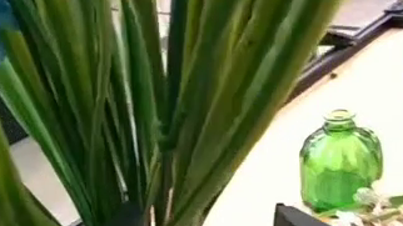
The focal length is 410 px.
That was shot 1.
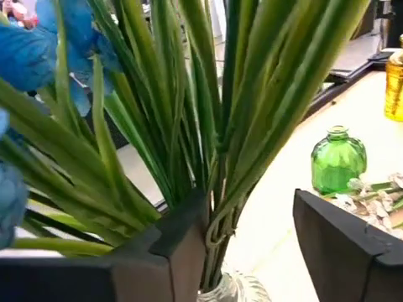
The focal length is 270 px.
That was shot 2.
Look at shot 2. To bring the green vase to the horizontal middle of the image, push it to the left.
